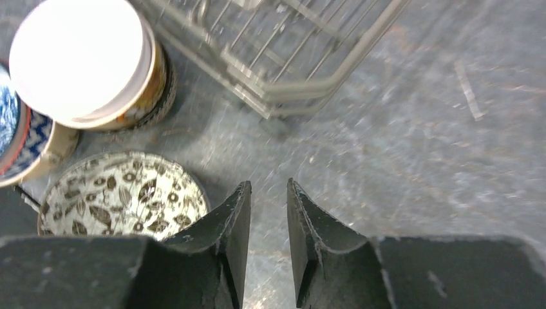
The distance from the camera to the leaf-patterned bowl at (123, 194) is 10 inches.
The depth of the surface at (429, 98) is 12 inches.
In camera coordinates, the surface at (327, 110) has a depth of 12 inches.
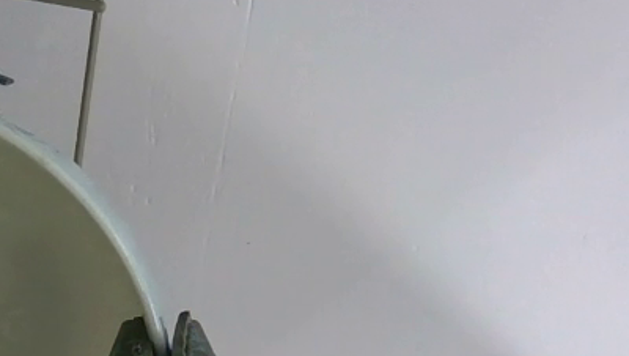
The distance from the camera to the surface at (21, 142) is 5 inches.
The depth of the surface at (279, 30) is 17 inches.
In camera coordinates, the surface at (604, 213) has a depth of 21 inches.
